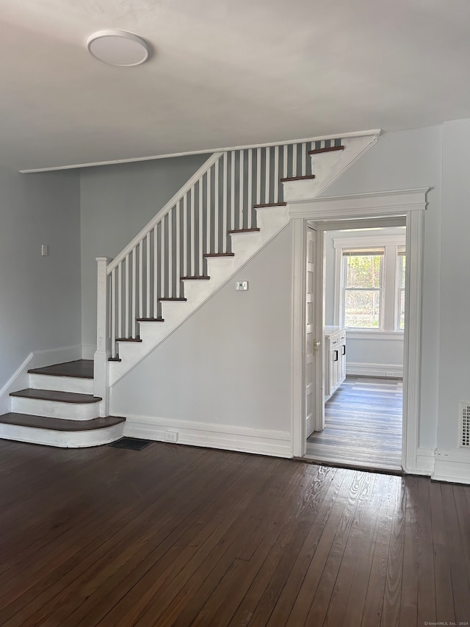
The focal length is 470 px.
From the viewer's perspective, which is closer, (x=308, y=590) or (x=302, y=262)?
(x=308, y=590)

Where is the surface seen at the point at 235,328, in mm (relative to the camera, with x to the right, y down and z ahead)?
(3, 140, 4262)

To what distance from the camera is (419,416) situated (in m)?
3.71

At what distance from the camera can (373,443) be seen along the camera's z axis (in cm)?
447

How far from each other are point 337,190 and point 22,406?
3757 mm

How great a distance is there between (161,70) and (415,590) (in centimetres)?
306

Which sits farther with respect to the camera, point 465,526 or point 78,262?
point 78,262

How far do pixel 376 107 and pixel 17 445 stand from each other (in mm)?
4194

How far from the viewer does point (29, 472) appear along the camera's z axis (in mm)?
3781

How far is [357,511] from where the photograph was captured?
3107 mm

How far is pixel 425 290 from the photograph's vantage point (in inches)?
144

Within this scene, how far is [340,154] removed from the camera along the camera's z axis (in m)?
3.86

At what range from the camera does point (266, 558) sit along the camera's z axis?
2572mm

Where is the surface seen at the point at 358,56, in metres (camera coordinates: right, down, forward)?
(0.66, -1.38, 2.53)

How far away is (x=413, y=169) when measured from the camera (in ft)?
12.0

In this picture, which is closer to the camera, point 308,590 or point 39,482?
point 308,590

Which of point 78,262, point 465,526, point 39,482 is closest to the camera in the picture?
point 465,526

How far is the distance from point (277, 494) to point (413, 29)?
9.63 feet

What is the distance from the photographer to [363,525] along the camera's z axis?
2924mm

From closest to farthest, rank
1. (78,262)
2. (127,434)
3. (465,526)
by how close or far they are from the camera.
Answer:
(465,526), (127,434), (78,262)

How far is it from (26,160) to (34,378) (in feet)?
7.48

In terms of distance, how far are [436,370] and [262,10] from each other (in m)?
2.77

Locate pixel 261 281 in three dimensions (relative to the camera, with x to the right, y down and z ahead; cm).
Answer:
(24, -29, 416)
